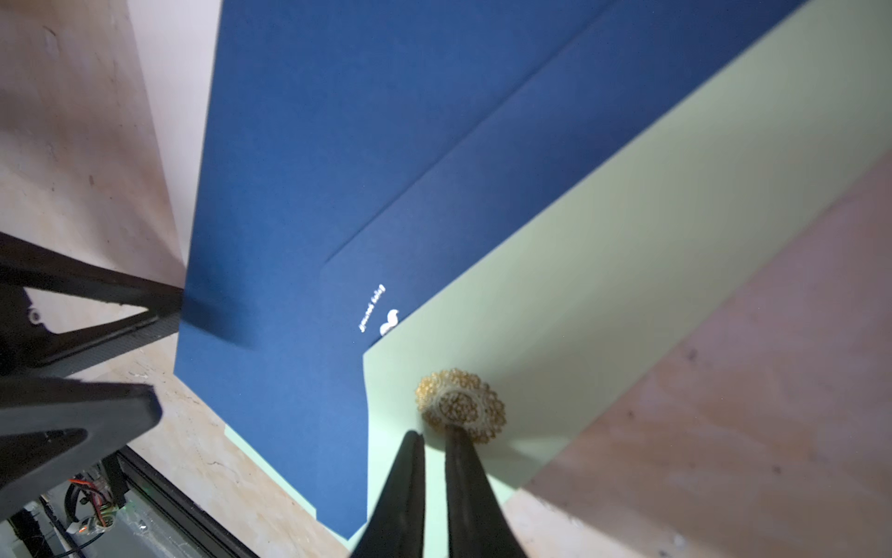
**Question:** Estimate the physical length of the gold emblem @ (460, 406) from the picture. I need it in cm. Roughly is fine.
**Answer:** 3 centimeters

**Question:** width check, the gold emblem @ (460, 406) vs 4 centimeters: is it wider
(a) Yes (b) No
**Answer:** (b) No

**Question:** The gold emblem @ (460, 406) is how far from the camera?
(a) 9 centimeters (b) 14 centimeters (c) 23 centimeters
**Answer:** (a) 9 centimeters

